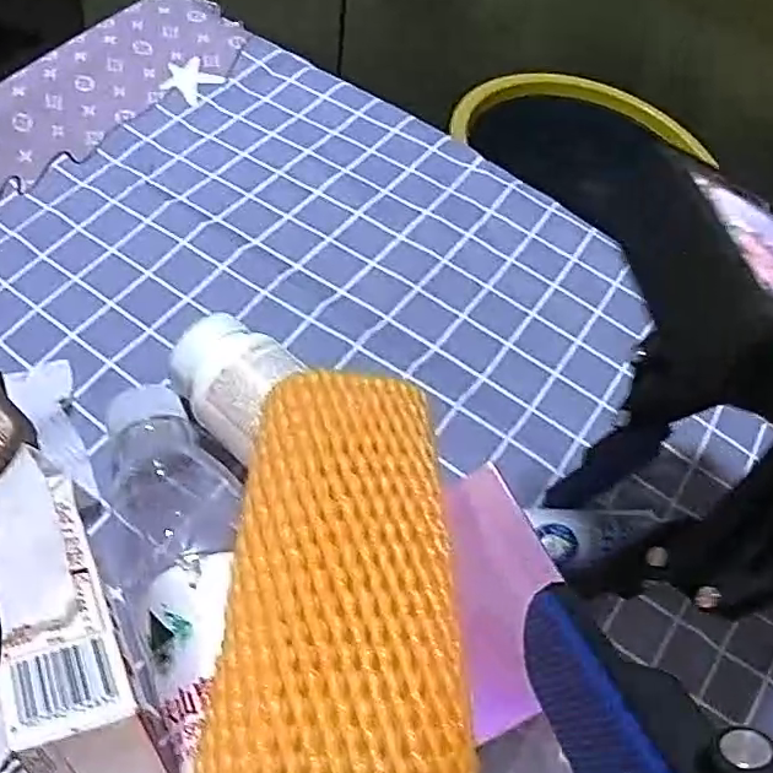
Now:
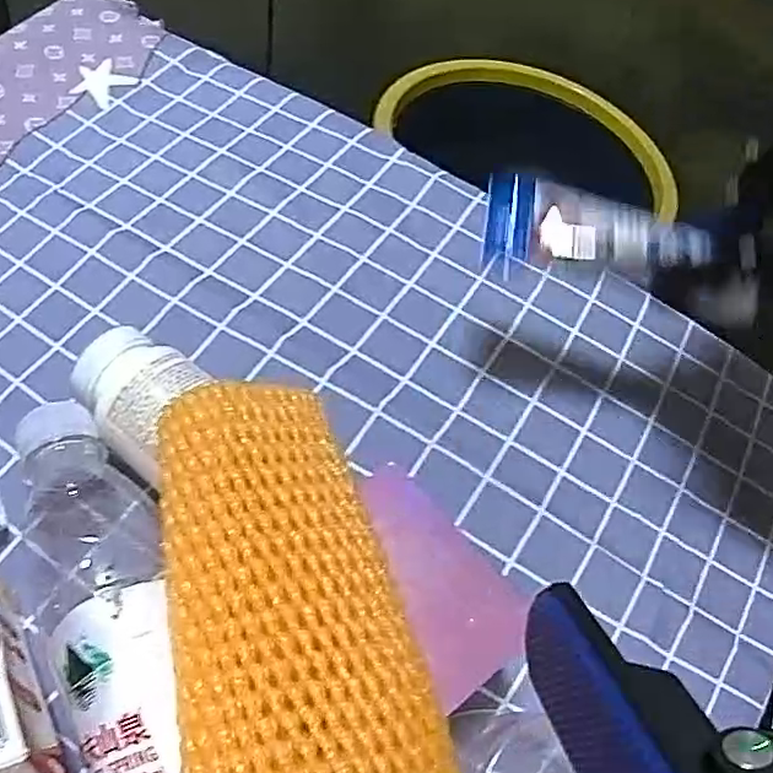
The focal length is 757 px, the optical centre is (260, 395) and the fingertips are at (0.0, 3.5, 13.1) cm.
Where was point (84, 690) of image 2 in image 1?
[164, 655]
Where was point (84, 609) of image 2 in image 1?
[165, 578]
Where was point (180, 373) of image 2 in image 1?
[277, 360]
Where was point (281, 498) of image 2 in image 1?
[353, 485]
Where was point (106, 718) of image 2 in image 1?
[184, 682]
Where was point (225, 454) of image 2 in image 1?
[305, 440]
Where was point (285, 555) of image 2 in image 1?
[347, 540]
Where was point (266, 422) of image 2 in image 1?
[355, 410]
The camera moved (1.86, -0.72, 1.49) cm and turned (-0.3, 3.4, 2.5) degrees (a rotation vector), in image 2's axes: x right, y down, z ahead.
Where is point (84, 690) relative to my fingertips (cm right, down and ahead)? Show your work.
In image 1: (164, 655)
Lens distortion: too large to triangulate
Estimated depth: about 20.3 cm
Right of the camera: about -5.1 cm
Down from the camera: about 8.5 cm
From the fingertips = (right, down, depth) - fingertips = (-5.1, 8.5, 20.3) - (0.0, 3.5, 13.1) = (-5.1, 5.0, 7.2) cm
Between the fingers? no
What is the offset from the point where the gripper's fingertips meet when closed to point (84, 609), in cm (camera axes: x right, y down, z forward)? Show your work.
In image 1: (165, 578)
Lens distortion: too large to triangulate
Estimated depth: about 21.8 cm
Right of the camera: about -5.3 cm
Down from the camera: about 6.5 cm
From the fingertips = (right, down, depth) - fingertips = (-5.3, 6.5, 21.8) - (0.0, 3.5, 13.1) = (-5.3, 3.0, 8.7) cm
Between the fingers? no
